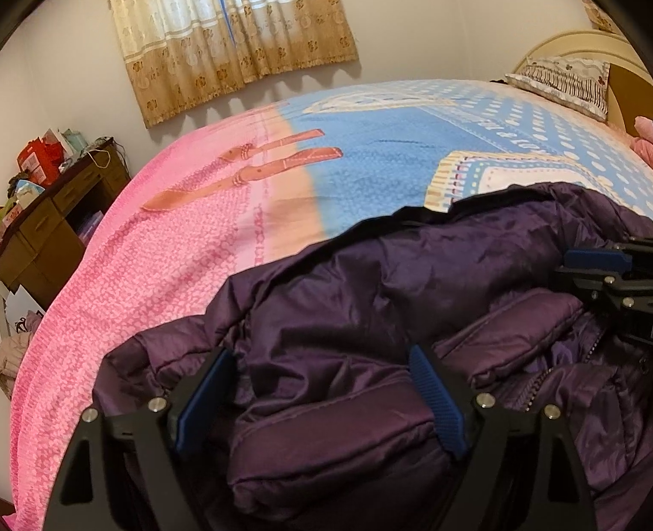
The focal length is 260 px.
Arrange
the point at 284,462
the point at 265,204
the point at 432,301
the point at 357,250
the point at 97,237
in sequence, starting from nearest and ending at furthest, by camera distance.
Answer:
the point at 284,462 → the point at 432,301 → the point at 357,250 → the point at 265,204 → the point at 97,237

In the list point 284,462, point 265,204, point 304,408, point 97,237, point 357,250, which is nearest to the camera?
point 284,462

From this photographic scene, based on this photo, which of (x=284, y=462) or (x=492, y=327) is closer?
(x=284, y=462)

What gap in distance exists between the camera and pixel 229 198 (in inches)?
10.29

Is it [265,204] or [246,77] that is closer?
[265,204]

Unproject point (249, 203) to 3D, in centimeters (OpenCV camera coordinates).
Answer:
(-7.4, -6.0, 24.3)

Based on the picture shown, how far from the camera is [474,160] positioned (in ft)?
0.818

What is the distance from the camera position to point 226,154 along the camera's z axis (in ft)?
1.305

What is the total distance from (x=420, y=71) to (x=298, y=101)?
1.289m

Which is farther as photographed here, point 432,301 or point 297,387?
point 432,301

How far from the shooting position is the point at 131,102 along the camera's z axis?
1.120 meters

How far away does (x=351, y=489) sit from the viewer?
0.206 ft

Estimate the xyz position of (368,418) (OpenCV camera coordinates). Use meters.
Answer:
(0.015, 0.051, 0.077)

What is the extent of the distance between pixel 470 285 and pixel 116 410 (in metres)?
0.179

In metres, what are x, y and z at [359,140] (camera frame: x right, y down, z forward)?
(0.045, -0.170, 0.329)

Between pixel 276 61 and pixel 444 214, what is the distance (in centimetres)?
162.0

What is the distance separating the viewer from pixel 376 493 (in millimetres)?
61

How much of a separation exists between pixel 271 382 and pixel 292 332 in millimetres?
22

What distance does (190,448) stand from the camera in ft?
0.182

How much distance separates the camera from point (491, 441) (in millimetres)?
46

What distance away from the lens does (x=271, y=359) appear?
9.7cm

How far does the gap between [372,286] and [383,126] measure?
33.9 cm

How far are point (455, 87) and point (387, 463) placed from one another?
1000mm
